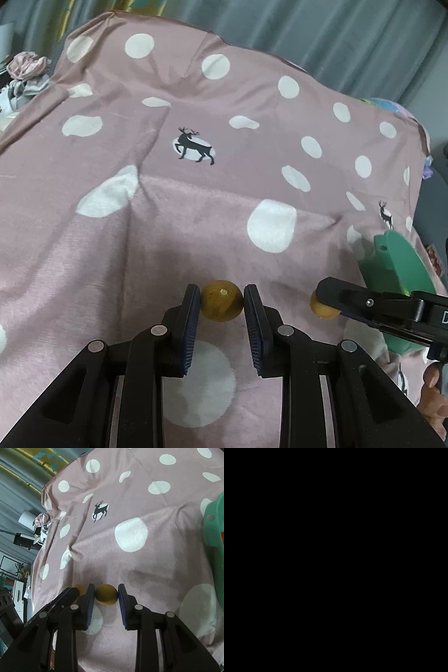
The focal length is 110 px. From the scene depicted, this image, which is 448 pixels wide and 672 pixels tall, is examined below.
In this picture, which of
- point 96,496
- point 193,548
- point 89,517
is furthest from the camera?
point 96,496

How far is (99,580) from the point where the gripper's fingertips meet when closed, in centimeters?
9.1

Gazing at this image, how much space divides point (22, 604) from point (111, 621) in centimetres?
206.0

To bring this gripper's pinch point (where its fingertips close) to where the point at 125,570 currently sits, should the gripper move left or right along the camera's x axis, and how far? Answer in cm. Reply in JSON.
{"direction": "right", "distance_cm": 2.9}

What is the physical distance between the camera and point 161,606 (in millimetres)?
132

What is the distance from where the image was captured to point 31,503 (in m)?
0.762

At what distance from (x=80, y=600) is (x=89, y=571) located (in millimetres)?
155

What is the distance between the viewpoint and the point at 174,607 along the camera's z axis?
11.9 cm

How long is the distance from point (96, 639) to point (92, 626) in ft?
0.097

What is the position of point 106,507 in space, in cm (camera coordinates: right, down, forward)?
(-1.6, -16.3, 30.1)

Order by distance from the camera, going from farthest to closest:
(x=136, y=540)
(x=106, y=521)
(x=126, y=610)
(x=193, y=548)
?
(x=106, y=521)
(x=136, y=540)
(x=193, y=548)
(x=126, y=610)

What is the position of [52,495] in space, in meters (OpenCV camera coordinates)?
(-0.325, -0.364, 0.438)

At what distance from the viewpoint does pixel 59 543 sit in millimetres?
383

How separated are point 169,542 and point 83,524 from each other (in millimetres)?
270

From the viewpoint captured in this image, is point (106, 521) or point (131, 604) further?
point (106, 521)

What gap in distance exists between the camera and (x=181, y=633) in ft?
0.158

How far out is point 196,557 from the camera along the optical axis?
0.350 ft

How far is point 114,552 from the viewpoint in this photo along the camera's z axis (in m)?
0.223

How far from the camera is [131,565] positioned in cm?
19.0

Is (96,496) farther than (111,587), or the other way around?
(96,496)

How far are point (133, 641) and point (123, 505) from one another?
0.308 m

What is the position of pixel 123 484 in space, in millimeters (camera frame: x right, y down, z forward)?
(43, -264, 303)

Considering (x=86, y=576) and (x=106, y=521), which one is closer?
(x=86, y=576)

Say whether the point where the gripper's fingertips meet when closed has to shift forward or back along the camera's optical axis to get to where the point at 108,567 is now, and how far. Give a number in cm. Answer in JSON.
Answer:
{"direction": "forward", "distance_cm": 8.7}

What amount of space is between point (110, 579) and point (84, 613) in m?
0.134

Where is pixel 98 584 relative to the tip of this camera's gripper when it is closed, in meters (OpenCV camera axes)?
(-0.024, 0.014, 0.085)

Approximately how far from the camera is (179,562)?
137mm
